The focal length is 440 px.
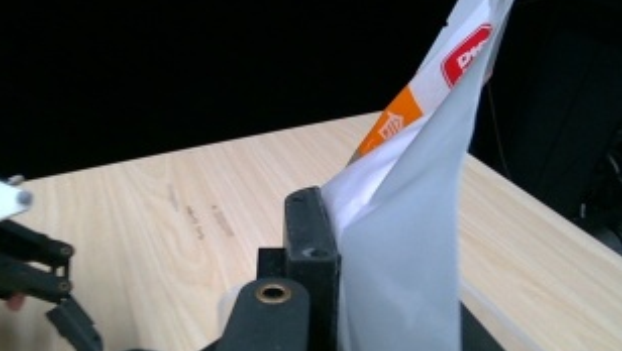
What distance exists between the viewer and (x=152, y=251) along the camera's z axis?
1.225ft

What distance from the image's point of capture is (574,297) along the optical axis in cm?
36.8

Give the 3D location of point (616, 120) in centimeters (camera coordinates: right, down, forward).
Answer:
(76.8, -13.9, 116.5)

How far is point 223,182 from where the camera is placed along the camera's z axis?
465 millimetres

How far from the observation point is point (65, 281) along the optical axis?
250mm

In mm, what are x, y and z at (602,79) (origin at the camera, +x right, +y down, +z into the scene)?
(735, -241, 1170)

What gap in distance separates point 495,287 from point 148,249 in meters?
0.296

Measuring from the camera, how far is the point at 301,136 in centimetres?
55.9

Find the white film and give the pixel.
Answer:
(415, 271)

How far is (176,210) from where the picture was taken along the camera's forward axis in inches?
16.62

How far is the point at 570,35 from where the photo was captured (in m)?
1.201

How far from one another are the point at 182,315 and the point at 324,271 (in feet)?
0.900

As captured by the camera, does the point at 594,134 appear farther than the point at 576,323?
Yes

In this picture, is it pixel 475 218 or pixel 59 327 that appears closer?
pixel 59 327

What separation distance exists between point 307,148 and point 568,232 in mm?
283

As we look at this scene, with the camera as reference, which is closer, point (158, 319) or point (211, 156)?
point (158, 319)

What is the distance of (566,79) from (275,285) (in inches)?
54.57

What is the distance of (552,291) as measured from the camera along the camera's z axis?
372 mm
